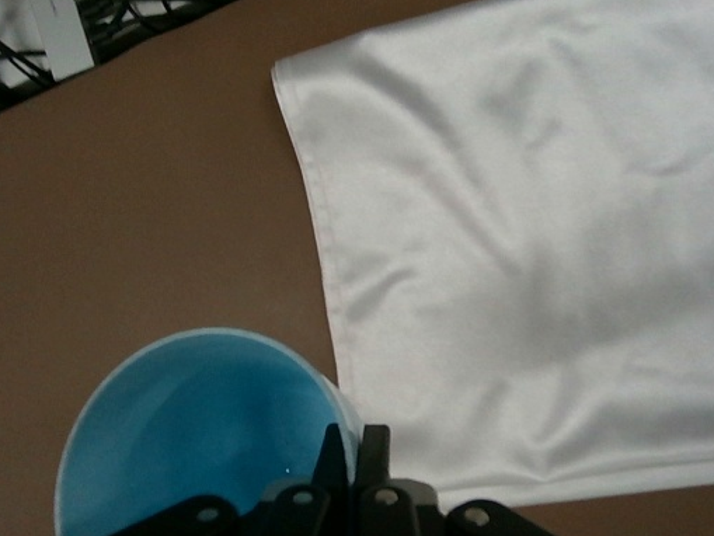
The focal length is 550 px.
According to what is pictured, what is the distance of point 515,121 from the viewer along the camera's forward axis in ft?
1.22

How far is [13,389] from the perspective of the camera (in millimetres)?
471

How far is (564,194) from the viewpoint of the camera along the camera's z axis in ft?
1.20

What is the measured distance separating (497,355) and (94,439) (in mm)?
280

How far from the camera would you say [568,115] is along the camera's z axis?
0.36 meters

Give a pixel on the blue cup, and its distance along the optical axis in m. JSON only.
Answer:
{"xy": [192, 435], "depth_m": 0.182}

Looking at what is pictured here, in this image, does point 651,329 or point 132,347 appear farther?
point 132,347

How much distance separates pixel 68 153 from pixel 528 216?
0.37m

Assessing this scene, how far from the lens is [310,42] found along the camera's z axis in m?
0.41

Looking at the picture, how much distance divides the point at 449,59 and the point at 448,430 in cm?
26.1

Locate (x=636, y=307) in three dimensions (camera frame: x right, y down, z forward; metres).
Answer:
(0.189, 0.027, 0.355)

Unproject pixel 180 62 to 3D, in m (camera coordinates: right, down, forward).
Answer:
(-0.139, -0.162, 0.436)

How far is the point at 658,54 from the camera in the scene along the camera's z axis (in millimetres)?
351

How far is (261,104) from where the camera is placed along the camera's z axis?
1.378ft

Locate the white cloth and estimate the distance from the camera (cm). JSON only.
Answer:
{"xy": [568, 233], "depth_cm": 36.6}

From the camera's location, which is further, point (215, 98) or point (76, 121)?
point (76, 121)

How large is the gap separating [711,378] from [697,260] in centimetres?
7.8

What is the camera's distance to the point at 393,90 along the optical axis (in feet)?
1.26

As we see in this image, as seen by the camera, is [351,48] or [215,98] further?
[215,98]
